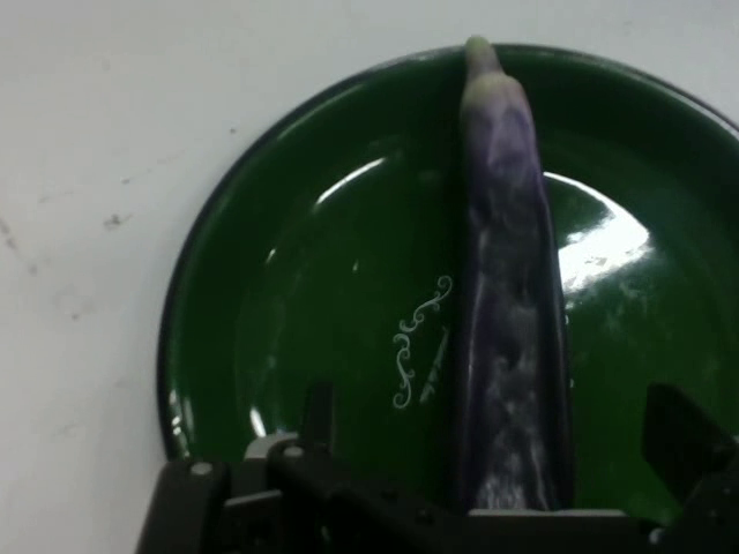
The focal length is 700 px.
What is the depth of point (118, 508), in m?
0.256
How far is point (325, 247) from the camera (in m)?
0.283
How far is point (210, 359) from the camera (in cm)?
25.7
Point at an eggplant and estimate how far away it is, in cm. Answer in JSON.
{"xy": [508, 345], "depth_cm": 22.8}
